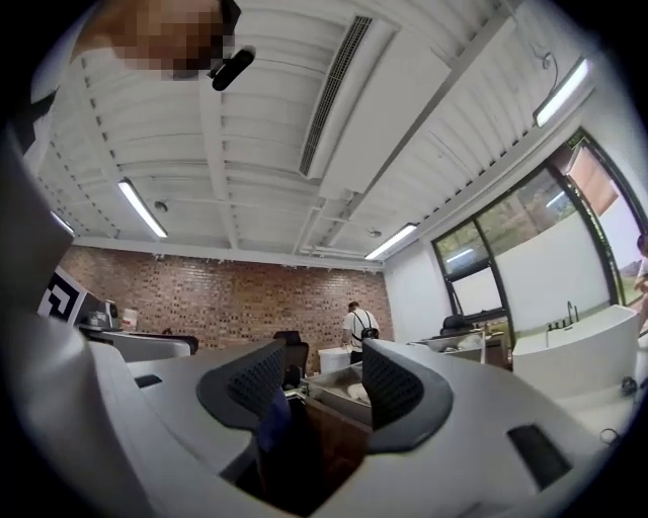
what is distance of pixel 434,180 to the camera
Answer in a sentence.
I'd estimate 1.78 m.

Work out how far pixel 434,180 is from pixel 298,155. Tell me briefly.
About 1.90 m.

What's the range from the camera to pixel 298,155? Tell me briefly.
1.46 m from the camera.

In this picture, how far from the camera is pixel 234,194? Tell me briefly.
Estimated at 1.85 m.

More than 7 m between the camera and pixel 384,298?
No.

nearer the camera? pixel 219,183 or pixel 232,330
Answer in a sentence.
It looks like pixel 219,183 is nearer.

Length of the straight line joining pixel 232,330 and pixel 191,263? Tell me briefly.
About 1.46 m apart.

